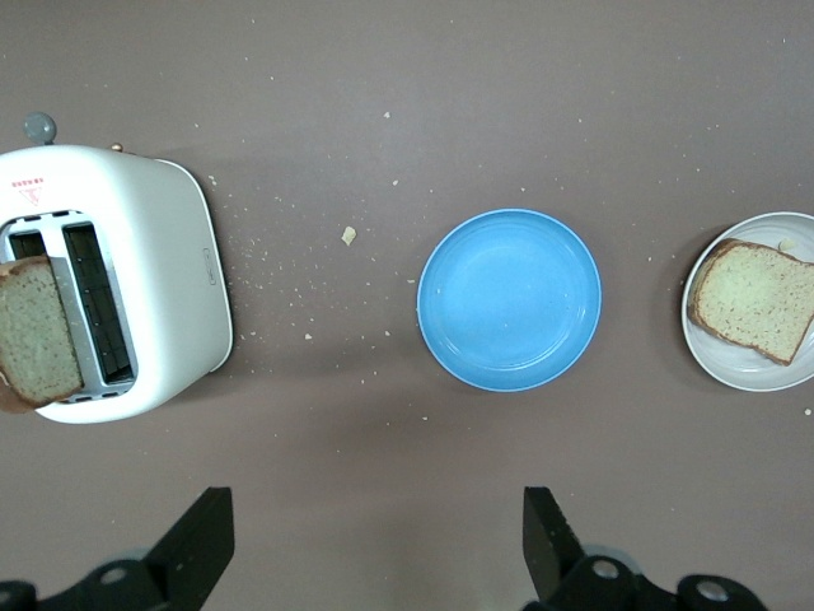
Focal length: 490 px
Pushing the toaster from its left side in the image, would it travel toward the middle or the edge of the photo?
=> the middle
Sorting the image centre and the toaster by x descending, which comes first, the object or the centre?
=> the centre
